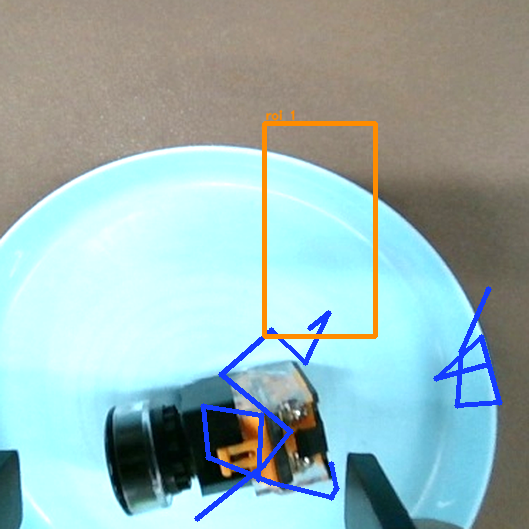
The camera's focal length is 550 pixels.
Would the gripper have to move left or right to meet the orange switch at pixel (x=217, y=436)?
right
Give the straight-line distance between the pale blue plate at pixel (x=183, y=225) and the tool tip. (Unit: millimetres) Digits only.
82
